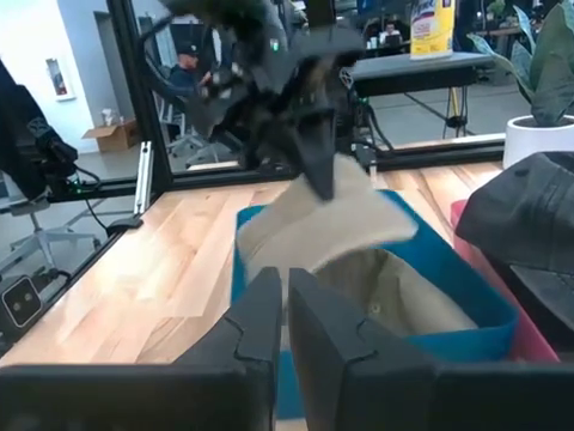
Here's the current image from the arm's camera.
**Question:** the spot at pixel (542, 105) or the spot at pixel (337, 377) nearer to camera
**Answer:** spot at pixel (337, 377)

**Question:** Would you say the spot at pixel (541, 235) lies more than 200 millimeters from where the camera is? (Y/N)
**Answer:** Y

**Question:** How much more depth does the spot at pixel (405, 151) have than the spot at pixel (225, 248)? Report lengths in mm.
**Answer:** 225

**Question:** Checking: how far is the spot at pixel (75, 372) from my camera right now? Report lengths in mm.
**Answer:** 32

